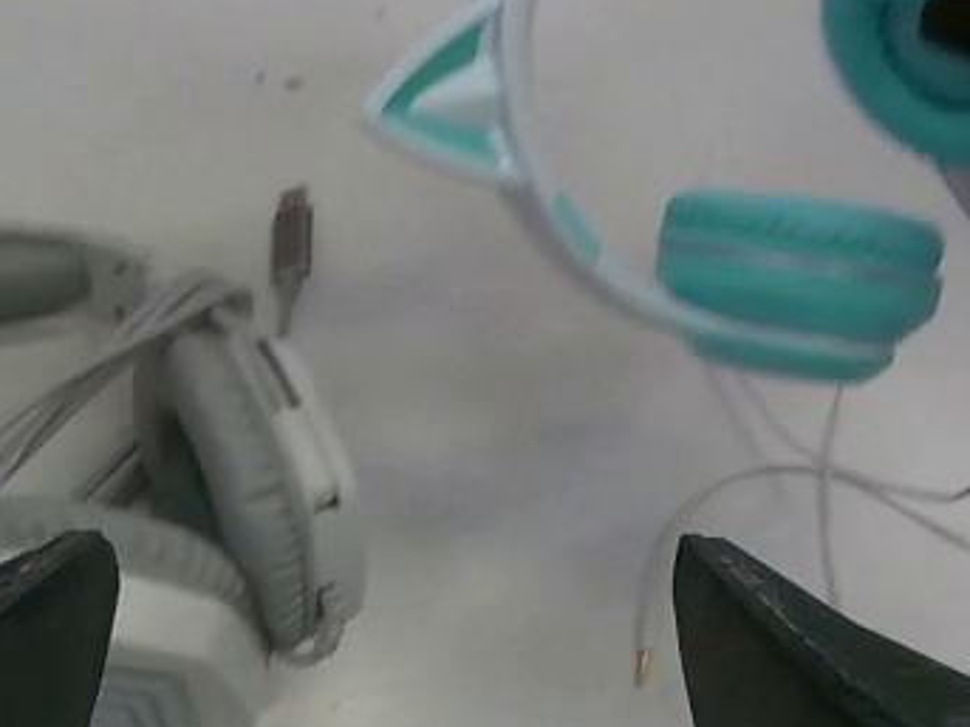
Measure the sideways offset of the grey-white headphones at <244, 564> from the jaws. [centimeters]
Left: 5.0 centimeters

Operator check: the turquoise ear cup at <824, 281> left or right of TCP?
Right

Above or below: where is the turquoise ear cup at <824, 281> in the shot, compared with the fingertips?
Above

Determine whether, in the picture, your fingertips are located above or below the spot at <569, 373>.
Below

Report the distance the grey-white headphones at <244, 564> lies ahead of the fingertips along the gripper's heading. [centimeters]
Approx. 9.7 centimeters

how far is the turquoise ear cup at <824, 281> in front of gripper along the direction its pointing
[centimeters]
Approx. 16.0 centimeters

